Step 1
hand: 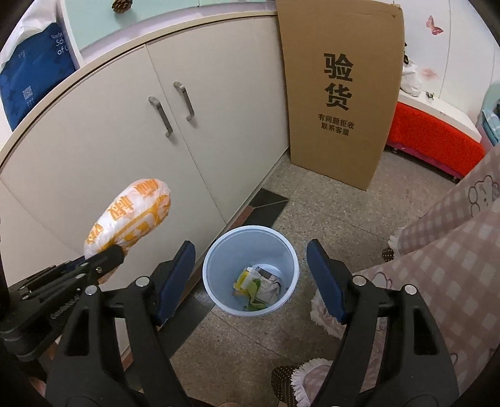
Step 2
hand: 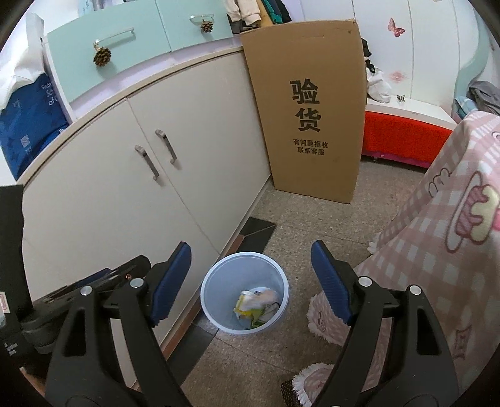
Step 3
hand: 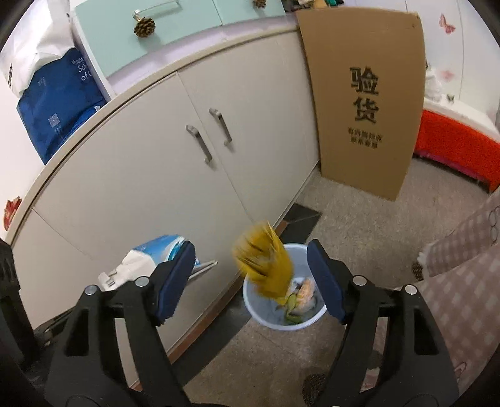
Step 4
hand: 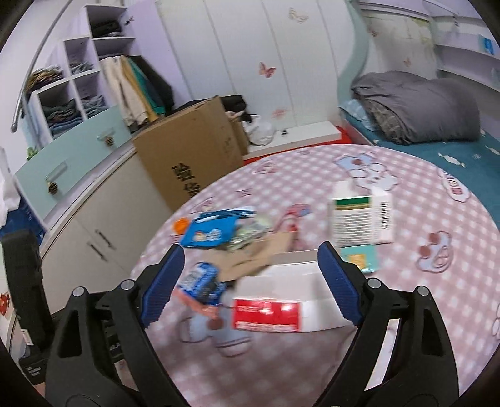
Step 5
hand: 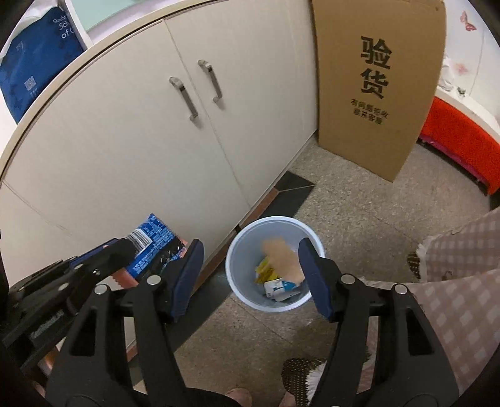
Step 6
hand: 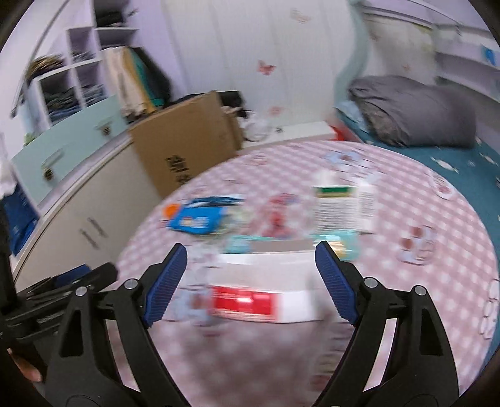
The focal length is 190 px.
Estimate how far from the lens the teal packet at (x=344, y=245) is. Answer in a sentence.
The range from the camera to the teal packet at (x=344, y=245) is 17.7 centimetres.
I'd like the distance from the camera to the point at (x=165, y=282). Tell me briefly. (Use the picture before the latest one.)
The point at (x=165, y=282) is at a depth of 7.1 centimetres.
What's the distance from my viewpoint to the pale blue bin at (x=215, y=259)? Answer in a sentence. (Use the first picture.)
The estimated depth of the pale blue bin at (x=215, y=259) from the camera is 52.1 centimetres.
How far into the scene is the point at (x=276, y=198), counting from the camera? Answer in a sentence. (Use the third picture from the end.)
The distance from the camera to the point at (x=276, y=198) comes out to 30.1 centimetres.
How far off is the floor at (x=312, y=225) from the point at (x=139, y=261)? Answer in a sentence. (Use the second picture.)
The vector from the point at (x=139, y=261) to the floor at (x=312, y=225) has a length of 82.3 centimetres.
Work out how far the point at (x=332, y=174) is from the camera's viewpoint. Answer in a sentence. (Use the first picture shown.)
The estimated depth of the point at (x=332, y=174) from the camera is 90.0 centimetres.
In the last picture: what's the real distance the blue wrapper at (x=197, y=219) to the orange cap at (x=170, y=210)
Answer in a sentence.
Going straight from the blue wrapper at (x=197, y=219) to the orange cap at (x=170, y=210) covers 7.6 centimetres.
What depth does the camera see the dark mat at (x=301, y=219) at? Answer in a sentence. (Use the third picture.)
In camera coordinates, the dark mat at (x=301, y=219) has a depth of 87.7 centimetres.
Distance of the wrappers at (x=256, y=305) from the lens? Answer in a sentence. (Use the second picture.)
The estimated depth of the wrappers at (x=256, y=305) from the camera is 60.7 centimetres.
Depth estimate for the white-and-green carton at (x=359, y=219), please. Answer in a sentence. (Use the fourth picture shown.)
The camera is separated from the white-and-green carton at (x=359, y=219) by 17.7 centimetres.
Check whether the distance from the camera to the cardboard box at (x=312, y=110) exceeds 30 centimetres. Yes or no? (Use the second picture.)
Yes
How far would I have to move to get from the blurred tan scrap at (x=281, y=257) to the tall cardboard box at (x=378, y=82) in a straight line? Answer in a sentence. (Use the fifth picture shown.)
The estimated distance from the tall cardboard box at (x=378, y=82) to the blurred tan scrap at (x=281, y=257) is 69.6 centimetres.
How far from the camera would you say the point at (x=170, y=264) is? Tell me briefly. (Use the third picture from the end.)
The point at (x=170, y=264) is at a depth of 9.0 centimetres.
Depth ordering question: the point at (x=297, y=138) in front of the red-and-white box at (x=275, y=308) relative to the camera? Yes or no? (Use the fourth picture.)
No
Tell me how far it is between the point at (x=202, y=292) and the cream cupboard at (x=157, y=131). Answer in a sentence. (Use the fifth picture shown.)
The point at (x=202, y=292) and the cream cupboard at (x=157, y=131) sit about 63.0 centimetres from each other.
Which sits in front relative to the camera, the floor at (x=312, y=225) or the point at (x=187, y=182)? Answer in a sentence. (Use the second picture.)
Between the point at (x=187, y=182) and the floor at (x=312, y=225), the nearer to the camera turns out to be the point at (x=187, y=182).
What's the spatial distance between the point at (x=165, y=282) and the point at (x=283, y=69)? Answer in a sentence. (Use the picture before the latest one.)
A straight line from the point at (x=165, y=282) to the point at (x=283, y=69) would be 60.3 centimetres long.
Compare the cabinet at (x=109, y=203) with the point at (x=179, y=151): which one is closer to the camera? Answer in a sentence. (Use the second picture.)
When the cabinet at (x=109, y=203) and the point at (x=179, y=151) are compared by distance to the camera, the closer is the cabinet at (x=109, y=203).
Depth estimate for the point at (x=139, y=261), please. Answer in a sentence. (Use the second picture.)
The distance from the camera to the point at (x=139, y=261) is 14.7 centimetres.
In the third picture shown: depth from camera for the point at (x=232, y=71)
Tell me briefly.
The depth of the point at (x=232, y=71) is 40.1 centimetres.
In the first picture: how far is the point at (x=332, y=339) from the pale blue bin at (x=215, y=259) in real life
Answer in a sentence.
The straight-line distance between the pale blue bin at (x=215, y=259) and the point at (x=332, y=339) is 49.5 centimetres.
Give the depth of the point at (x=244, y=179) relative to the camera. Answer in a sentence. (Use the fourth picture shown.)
The photo places the point at (x=244, y=179) at a depth of 37.9 centimetres.
